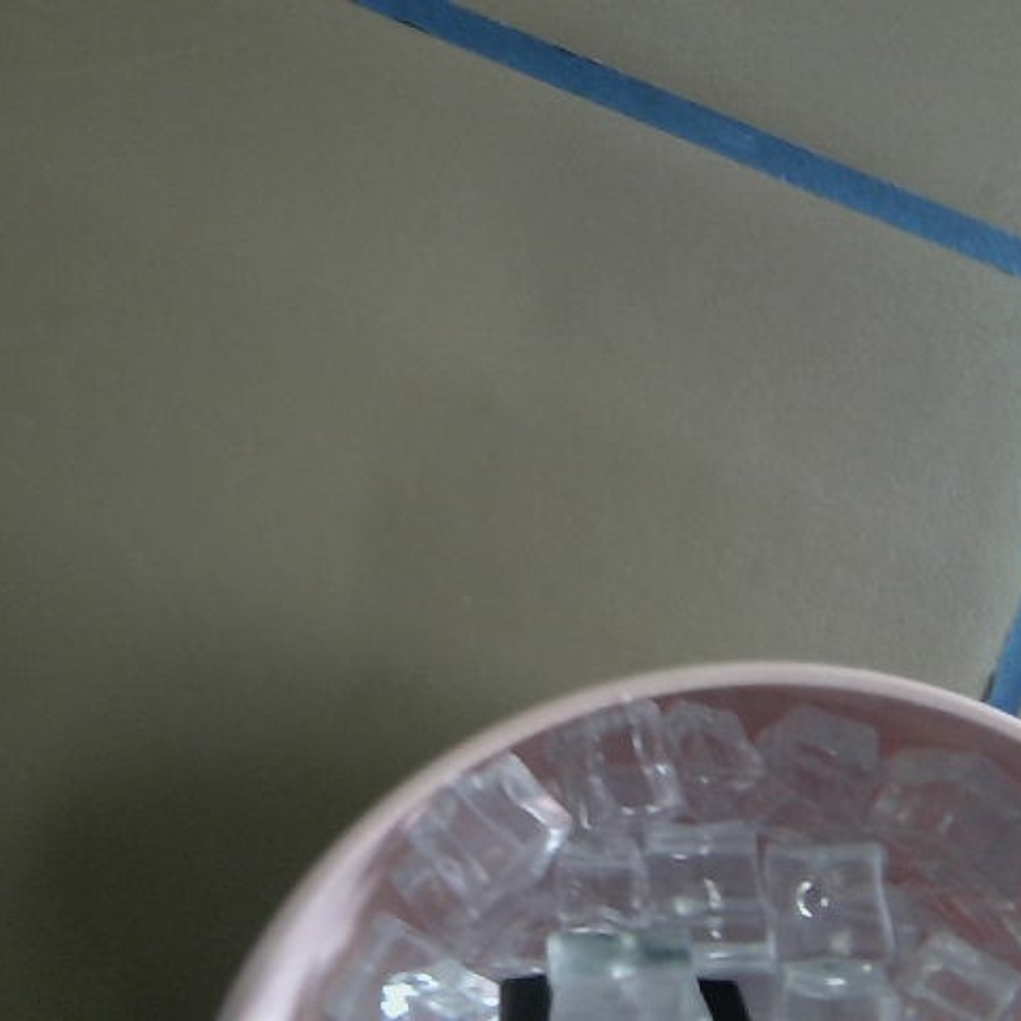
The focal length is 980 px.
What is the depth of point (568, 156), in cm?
26.6
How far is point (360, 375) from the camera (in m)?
0.265
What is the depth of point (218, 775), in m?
0.264
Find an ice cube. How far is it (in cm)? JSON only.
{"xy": [824, 888], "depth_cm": 20.7}
